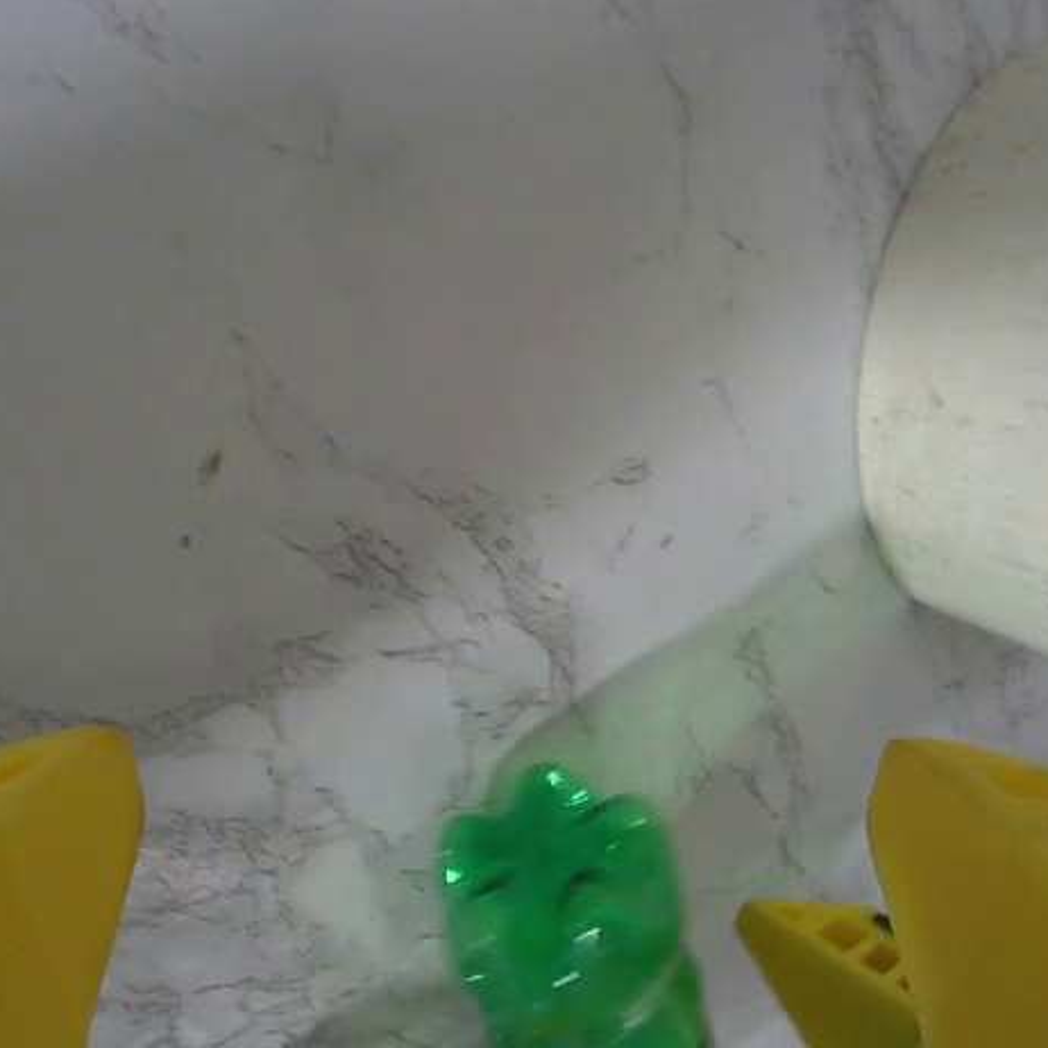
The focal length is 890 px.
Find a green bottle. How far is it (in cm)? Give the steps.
Pixel: (559, 888)
Edges: (450, 931), (679, 897)
Apparent size = √((679 − 450)² + (931 − 897)²) = 232 px
Actual size ≈ 5.5 cm
Distance from the camera = focal length × actual size ÷ apparent size = 890 × 5.5 ÷ 232 = 21.1 cm
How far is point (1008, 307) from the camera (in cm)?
24.7
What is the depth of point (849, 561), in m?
0.315
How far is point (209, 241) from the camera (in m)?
0.172
